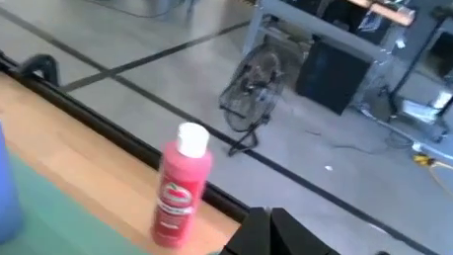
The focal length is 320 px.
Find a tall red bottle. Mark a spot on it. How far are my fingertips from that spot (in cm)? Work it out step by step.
Where the fingertips would meet: at (271, 222), depth: about 10.9 cm
Tall red bottle: at (188, 159), depth: about 31.3 cm
Ahead = object depth - fingertip depth = 31.3 - 10.9 = 20.4 cm
Right of the fingertips: about -6.1 cm
Down from the fingertips: about -2.6 cm
Total distance = sqrt(ahead^2 + right^2 + down^2) = sqrt(20.4^2 + (-6.1)^2 + (-2.6)^2) = 21.5 cm
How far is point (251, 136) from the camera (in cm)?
208.0
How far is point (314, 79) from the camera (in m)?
2.660
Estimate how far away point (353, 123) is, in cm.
272.8
